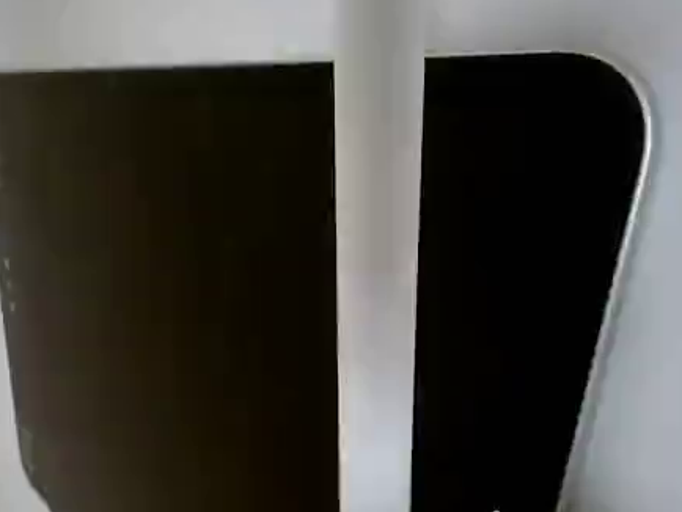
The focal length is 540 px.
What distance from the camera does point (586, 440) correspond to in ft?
0.254

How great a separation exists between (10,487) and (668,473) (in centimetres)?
41.0

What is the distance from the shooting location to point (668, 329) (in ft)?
0.231

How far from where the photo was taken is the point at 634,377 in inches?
2.88

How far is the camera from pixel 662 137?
70mm

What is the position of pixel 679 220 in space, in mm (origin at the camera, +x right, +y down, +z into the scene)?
(39, -4, 69)

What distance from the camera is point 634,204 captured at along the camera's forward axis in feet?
0.233

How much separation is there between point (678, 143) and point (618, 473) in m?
0.042

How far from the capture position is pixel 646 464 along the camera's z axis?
0.073m

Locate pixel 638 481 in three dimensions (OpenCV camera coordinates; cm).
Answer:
(3.9, 3.0, 7.4)

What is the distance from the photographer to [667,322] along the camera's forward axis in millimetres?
71

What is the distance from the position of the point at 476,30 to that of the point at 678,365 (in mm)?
51

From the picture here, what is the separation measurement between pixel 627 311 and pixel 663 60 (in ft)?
0.095

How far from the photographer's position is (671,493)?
71 millimetres
